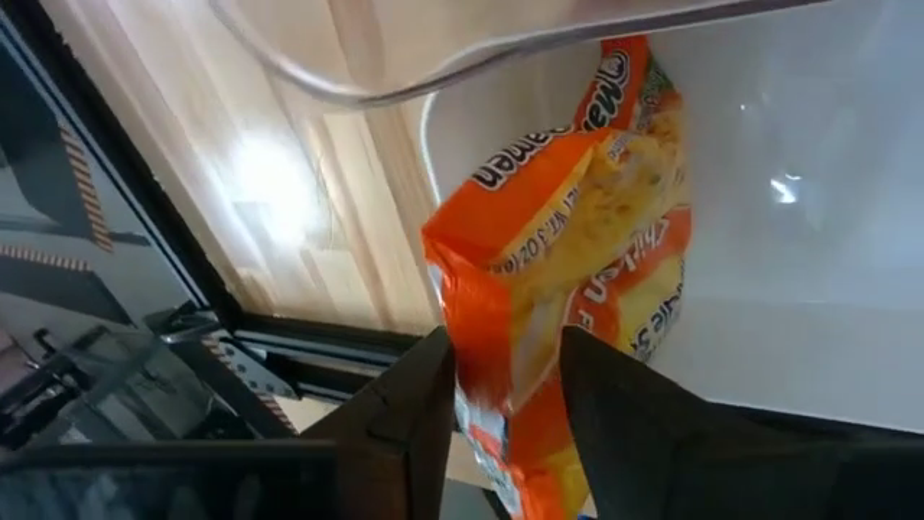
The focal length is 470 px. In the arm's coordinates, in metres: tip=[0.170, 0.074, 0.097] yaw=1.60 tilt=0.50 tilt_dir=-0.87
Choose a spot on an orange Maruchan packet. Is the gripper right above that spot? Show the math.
Orange Maruchan packet: at (579, 247)
Where the gripper would land: (509, 346)
Error right in the image ~ 0.010 m
Error up in the image ~ 0.019 m
Image right, in the arm's axes = (cos(yaw), sin(yaw)) = (cos(1.60), sin(1.60)) = (-0.029, 1.000)
Image up, in the arm's axes = (-sin(yaw), cos(yaw)) = (-1.000, -0.029)
Move = error right * image right + error up * image up = 0.010 * (-0.029, 1.000) + 0.019 * (-1.000, -0.029) = (-0.019, 0.009) m
New position = tip + move = (0.170, 0.074) + (-0.019, 0.009) = (0.151, 0.083) m
Length of the move = sqrt((-0.019)**2 + 0.009**2) = 0.021 m
Lined up (within 0.02 m)? 0.021 >= 0.02, so no
